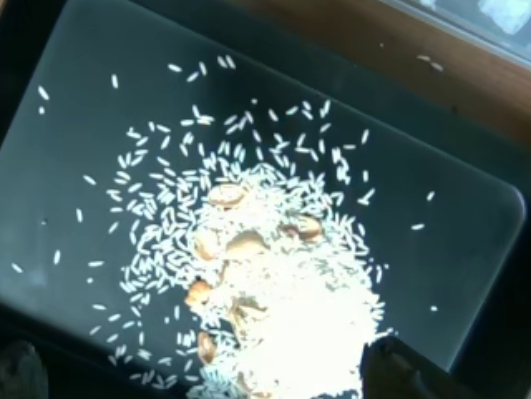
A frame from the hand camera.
gripper advance to level with the black tray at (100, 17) (cm): 18.9
the black tray left-right relation to gripper: left
